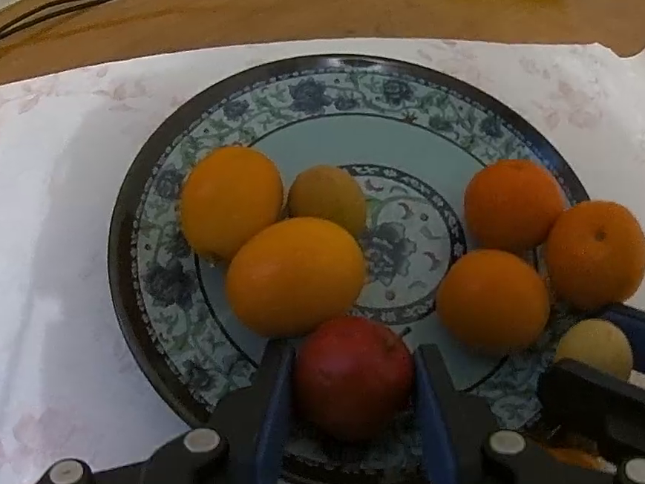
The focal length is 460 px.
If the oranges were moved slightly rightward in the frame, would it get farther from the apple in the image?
yes
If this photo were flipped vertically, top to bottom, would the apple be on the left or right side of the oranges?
left
